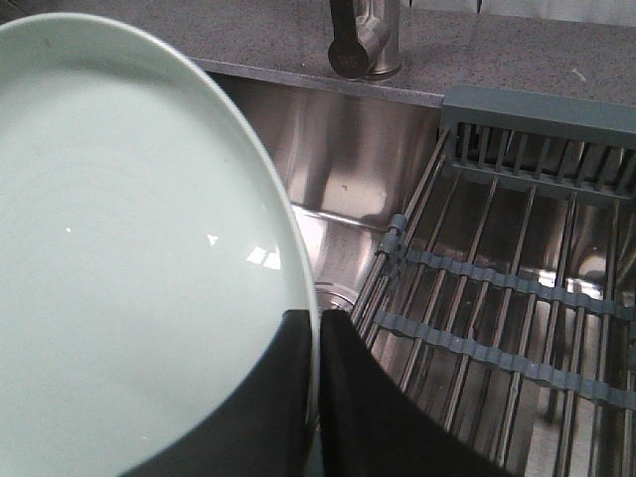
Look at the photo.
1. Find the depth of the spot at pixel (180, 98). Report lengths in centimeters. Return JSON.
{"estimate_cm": 15.5}
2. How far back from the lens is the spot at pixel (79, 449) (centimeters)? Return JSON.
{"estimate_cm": 15.9}
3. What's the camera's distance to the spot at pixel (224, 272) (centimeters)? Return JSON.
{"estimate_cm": 15.3}
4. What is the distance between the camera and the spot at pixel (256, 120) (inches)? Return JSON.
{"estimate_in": 22.7}
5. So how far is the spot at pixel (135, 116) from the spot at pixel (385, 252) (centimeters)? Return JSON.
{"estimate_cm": 22.9}
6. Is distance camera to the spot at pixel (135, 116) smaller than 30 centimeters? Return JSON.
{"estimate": true}
